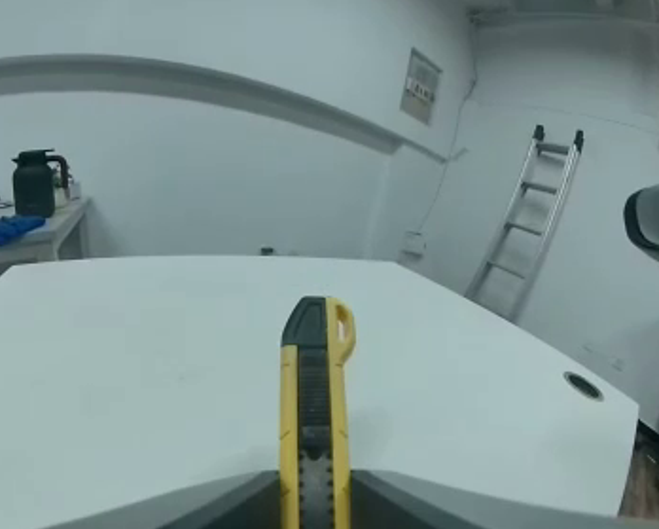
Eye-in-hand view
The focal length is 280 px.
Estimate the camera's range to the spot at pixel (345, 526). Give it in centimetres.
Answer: 7.4 cm
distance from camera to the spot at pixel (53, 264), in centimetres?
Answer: 32.5 cm
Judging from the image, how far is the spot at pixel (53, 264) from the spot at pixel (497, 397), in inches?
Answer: 23.7 in
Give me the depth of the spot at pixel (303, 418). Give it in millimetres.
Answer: 98 mm
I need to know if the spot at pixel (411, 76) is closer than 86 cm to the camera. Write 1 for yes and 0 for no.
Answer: 0
